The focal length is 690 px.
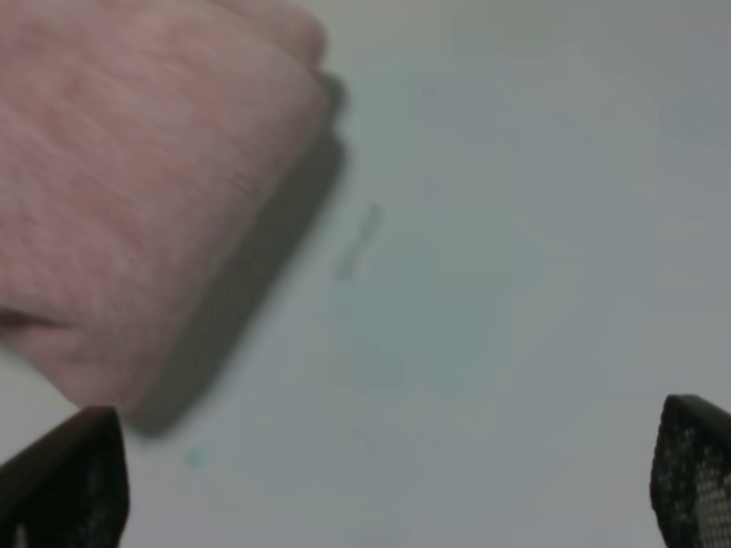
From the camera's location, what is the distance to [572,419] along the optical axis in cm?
34.7

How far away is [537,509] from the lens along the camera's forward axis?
335mm

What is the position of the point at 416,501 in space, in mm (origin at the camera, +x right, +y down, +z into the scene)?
(23, 104, 323)

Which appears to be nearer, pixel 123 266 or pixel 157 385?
pixel 123 266

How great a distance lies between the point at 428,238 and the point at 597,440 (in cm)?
13.1

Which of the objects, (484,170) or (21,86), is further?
(484,170)

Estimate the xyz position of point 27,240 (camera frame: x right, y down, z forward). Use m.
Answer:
(-0.121, -0.013, 0.250)

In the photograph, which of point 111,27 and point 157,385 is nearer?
point 111,27

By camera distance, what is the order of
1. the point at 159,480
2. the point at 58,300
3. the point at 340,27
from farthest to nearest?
the point at 340,27
the point at 159,480
the point at 58,300

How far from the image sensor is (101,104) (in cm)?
26.1

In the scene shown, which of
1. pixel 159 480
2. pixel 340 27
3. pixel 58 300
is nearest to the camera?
pixel 58 300

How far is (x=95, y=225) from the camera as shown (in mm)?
254

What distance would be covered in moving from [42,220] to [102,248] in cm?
2.3

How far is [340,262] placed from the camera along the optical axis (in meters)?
0.334

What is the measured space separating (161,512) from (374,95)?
219 millimetres

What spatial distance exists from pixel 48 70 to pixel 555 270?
24.7 cm

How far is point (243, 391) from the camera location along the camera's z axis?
0.315 m

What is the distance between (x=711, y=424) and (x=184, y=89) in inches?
8.85

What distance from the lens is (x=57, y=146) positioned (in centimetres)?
25.8

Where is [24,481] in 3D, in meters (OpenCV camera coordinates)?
(-0.042, 0.025, 0.086)

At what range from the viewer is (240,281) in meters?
0.322

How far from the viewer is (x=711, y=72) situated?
1.296ft

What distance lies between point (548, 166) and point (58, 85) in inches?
9.22
